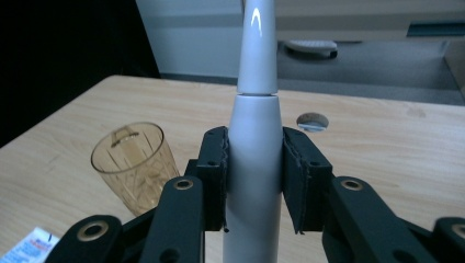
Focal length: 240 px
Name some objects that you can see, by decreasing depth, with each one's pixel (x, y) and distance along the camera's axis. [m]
white plastic device: [299, 45]; 1.710 m
amber glass cup: [136, 160]; 0.299 m
white blue packet: [36, 246]; 0.276 m

